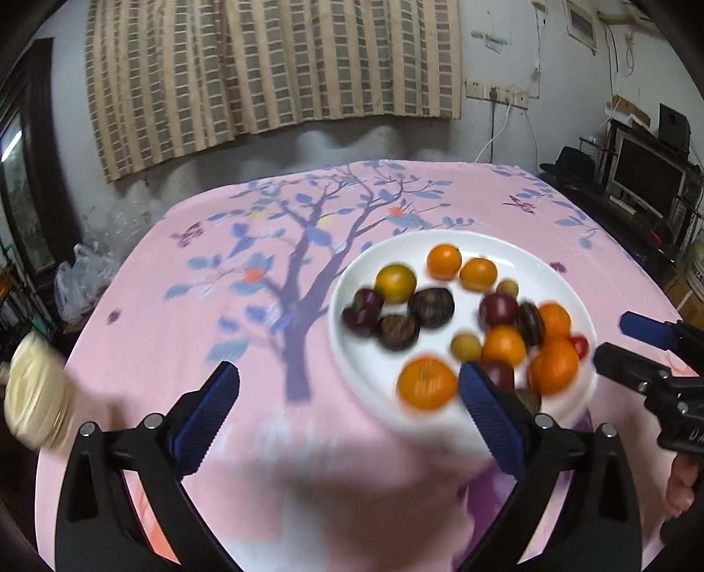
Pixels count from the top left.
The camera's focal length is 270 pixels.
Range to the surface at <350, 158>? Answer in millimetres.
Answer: around 943 mm
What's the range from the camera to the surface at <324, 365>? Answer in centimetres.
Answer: around 21.7 cm
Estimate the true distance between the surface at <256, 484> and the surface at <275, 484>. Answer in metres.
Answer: around 0.014 m
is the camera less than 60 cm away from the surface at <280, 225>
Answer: yes
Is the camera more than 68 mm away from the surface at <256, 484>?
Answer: yes
